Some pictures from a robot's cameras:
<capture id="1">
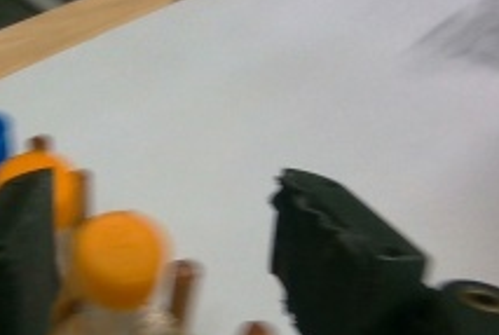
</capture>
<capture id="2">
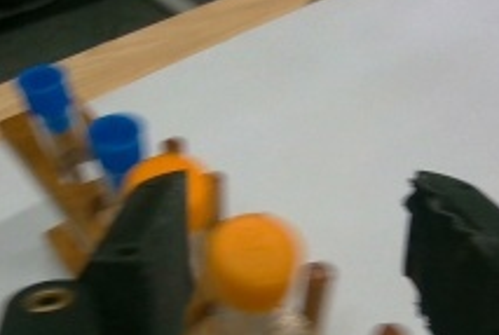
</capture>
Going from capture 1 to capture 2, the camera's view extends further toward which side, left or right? Left.
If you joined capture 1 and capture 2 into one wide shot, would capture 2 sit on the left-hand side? Yes.
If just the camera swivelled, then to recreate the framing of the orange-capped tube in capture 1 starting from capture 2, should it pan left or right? Right.
